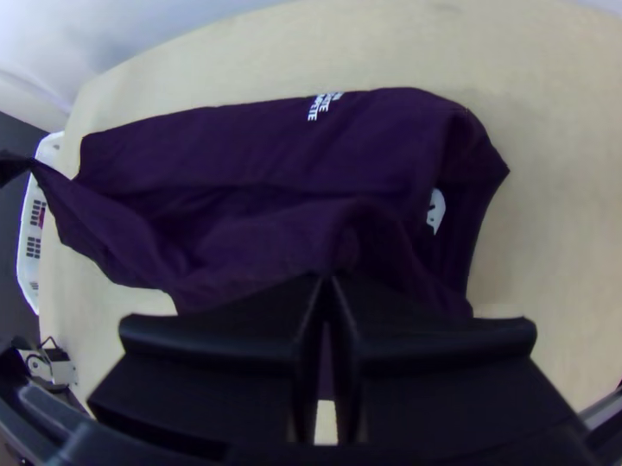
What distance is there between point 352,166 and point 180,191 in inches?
7.44

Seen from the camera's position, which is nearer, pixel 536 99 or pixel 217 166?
pixel 536 99

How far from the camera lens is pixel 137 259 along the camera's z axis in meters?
0.285

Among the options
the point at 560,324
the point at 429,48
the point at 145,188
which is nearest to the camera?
the point at 560,324

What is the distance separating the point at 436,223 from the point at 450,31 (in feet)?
0.631

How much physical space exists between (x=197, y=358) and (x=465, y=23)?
0.326 meters

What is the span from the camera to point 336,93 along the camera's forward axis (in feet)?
0.772

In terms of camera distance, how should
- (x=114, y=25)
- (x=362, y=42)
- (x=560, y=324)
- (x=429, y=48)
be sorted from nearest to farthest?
(x=560, y=324)
(x=429, y=48)
(x=362, y=42)
(x=114, y=25)

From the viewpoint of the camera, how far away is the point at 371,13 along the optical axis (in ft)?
0.822

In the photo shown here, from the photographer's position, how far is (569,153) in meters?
0.167

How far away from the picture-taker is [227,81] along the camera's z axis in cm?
31.6

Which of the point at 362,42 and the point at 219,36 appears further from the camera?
the point at 219,36

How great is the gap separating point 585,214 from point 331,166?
0.708 feet

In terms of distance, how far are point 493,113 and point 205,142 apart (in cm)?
28.0

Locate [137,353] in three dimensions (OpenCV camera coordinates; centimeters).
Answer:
(-2.9, 2.1, 4.1)

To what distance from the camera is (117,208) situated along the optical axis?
30.4cm

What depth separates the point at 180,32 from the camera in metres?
0.469

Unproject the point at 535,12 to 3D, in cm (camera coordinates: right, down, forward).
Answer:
(23.4, -22.4, 17.5)

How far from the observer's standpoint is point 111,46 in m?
0.506

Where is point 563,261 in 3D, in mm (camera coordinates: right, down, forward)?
(192, 29, 166)

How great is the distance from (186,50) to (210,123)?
7.84 inches

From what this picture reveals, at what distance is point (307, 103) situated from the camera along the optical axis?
0.247 metres

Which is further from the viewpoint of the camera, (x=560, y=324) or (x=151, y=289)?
(x=151, y=289)
